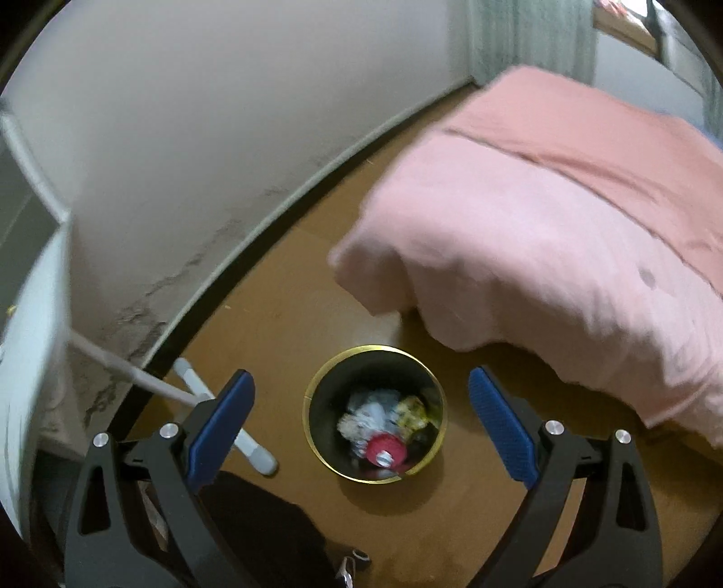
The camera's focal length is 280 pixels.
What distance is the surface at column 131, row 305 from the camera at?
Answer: ~636 millimetres
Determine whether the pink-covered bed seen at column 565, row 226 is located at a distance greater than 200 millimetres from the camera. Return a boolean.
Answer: True
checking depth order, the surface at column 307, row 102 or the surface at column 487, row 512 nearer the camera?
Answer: The surface at column 487, row 512
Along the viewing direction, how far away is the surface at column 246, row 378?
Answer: ~104 millimetres
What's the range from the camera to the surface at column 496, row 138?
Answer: ~525 millimetres
